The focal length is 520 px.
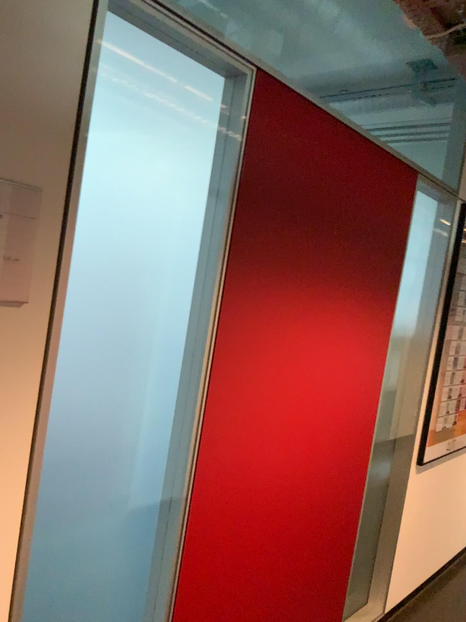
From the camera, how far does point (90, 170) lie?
114 cm

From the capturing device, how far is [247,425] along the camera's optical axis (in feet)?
5.10

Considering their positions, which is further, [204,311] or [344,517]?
[344,517]

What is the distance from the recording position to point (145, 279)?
1.32 m

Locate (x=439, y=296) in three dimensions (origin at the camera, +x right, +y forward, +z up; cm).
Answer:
(100, 249, 4)

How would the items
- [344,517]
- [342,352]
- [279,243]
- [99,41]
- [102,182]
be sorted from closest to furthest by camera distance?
[99,41] → [102,182] → [279,243] → [342,352] → [344,517]

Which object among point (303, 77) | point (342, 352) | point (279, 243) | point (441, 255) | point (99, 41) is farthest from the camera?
point (303, 77)

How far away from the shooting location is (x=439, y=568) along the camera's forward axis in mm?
3176

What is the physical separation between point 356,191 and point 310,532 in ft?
4.11

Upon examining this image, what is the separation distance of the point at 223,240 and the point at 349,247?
25.2 inches

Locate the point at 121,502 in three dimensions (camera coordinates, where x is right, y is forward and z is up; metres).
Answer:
(-0.29, 1.36, -0.52)

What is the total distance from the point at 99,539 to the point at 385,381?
5.41 feet

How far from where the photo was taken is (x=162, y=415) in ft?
4.68

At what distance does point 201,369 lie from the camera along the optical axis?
1.39 meters

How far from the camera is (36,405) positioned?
102 centimetres

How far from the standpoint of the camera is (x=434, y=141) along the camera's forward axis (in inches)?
101

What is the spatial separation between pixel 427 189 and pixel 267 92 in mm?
1379

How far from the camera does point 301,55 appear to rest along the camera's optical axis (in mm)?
3096

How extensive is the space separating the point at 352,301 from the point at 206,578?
1040 millimetres

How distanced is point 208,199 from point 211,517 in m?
0.90

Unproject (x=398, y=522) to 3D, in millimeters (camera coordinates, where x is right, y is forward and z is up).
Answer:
(819, 2561, -1076)

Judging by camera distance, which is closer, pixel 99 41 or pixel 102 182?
pixel 99 41

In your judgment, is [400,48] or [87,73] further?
[400,48]
